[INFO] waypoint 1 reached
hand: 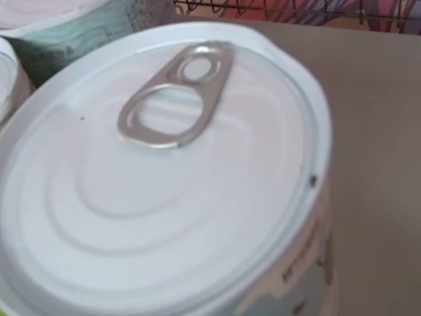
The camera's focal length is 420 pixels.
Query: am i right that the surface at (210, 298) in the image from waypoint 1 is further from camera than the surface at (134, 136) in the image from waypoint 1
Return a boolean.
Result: false
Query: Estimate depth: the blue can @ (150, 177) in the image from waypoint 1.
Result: 8.4 centimetres
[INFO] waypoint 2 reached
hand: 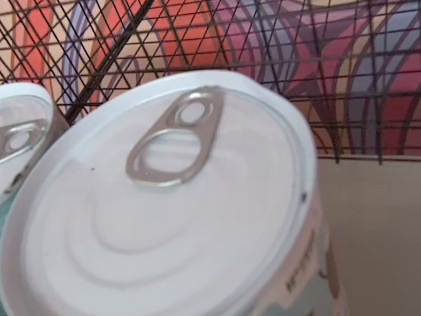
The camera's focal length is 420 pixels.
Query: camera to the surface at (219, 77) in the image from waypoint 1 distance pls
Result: 9.7 centimetres
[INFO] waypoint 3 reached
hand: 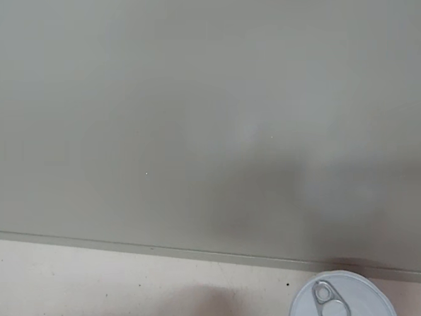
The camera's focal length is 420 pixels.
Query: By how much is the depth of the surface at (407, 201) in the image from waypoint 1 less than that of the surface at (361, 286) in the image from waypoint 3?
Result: 18.8 centimetres
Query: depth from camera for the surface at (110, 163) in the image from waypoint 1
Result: 8.9 centimetres
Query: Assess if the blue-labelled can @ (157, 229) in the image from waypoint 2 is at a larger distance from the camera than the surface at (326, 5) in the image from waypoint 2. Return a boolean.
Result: false
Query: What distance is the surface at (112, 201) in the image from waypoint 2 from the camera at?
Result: 9.9 centimetres
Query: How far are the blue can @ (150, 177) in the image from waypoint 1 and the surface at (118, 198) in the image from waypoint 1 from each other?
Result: 0.7 centimetres
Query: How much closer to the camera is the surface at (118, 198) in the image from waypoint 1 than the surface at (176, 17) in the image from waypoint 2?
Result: 27.2 centimetres
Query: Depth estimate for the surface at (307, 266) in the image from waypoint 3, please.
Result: 38.9 centimetres
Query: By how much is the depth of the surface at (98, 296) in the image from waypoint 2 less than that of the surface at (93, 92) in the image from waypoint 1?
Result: 2.2 centimetres
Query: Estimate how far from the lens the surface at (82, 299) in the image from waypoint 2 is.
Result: 8.3 centimetres
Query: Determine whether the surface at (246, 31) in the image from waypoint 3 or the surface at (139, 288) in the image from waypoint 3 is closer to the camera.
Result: the surface at (246, 31) in the image from waypoint 3
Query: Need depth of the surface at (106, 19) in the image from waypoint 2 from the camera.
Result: 37.5 centimetres
